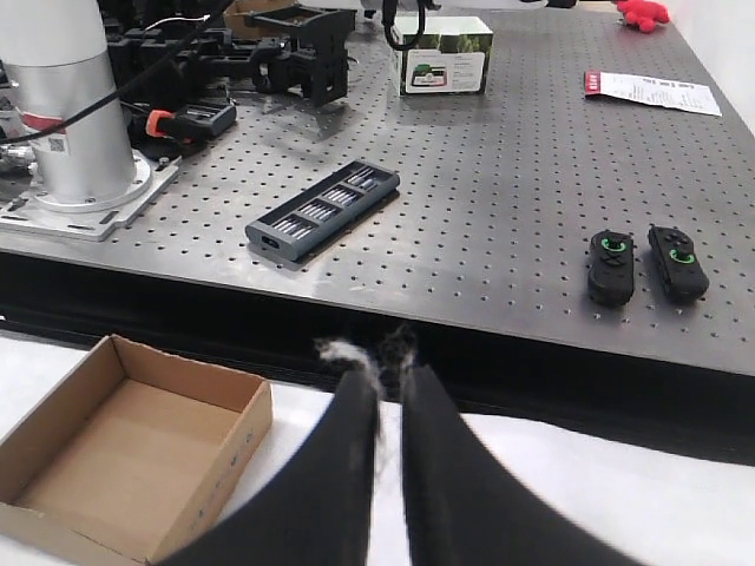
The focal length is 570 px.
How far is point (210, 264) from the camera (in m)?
0.560
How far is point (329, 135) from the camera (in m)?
0.804
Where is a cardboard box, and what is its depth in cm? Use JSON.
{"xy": [124, 465], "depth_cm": 44.6}
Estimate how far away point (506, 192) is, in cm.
70.0
